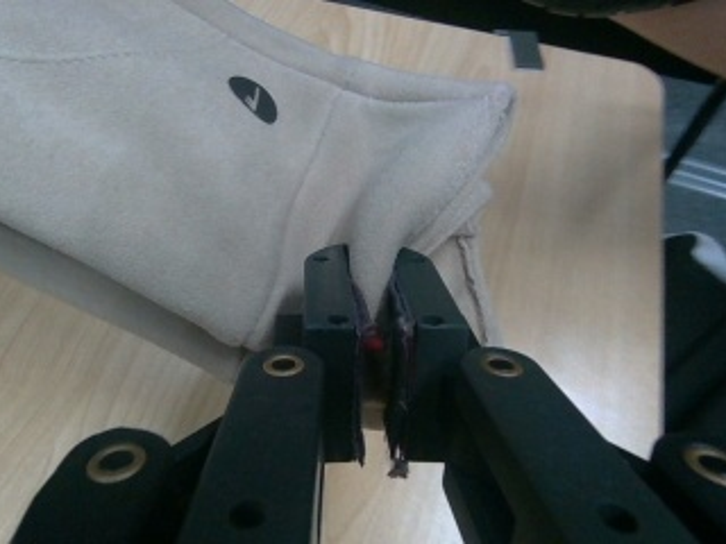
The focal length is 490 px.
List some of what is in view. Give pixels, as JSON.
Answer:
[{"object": "glove", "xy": [180, 148]}]

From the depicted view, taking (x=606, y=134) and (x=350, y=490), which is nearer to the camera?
(x=350, y=490)

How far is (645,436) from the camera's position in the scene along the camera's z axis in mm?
233

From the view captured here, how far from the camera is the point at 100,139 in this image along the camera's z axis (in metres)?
0.109

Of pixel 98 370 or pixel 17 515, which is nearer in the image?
pixel 17 515

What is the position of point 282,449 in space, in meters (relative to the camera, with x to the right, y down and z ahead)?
(-0.009, 0.020, 0.056)

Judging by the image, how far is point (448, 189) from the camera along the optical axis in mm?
120

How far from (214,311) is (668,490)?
8.3cm

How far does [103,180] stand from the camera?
0.104m

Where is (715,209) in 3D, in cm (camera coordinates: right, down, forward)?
(78.9, -14.0, 117.9)

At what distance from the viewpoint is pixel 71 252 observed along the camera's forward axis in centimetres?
9.6

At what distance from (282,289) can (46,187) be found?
5.5 cm

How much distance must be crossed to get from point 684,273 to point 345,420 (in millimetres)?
361

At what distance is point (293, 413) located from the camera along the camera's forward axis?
0.203 ft

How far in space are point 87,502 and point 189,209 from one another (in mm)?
76

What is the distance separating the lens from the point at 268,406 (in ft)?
0.206

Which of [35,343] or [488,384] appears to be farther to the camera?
[35,343]

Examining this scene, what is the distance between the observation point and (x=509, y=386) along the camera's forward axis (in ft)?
0.227
